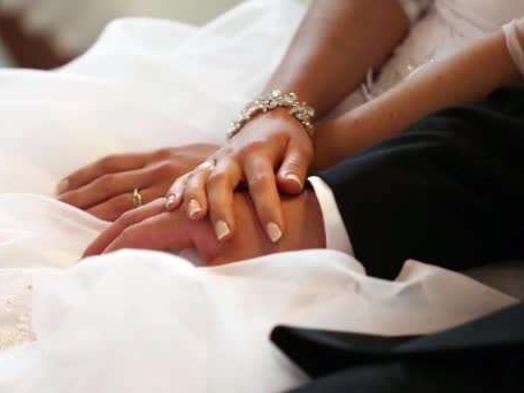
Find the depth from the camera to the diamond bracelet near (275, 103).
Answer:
roughly 80.1 centimeters
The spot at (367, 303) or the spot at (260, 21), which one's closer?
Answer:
the spot at (367, 303)
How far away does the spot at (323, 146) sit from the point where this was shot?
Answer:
roughly 79.5 centimeters
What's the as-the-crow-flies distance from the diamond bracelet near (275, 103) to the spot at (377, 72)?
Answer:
roughly 13.8 centimeters
